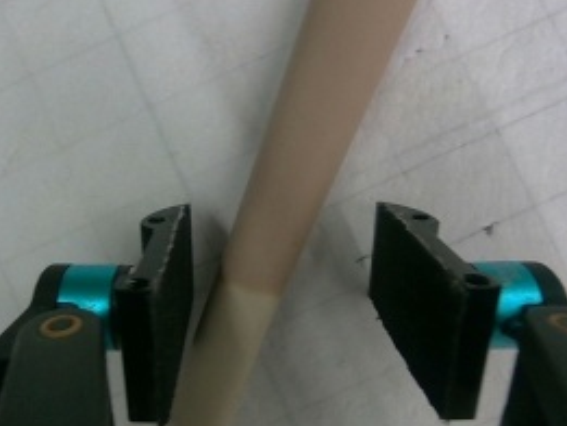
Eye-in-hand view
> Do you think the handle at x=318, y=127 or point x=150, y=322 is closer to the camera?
Point x=150, y=322
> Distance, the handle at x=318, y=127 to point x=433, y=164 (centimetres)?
Approx. 3.4 centimetres
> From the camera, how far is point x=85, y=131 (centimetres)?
Approx. 10.8 centimetres
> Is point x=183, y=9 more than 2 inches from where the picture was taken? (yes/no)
Yes
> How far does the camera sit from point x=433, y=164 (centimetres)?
Approx. 11.4 centimetres
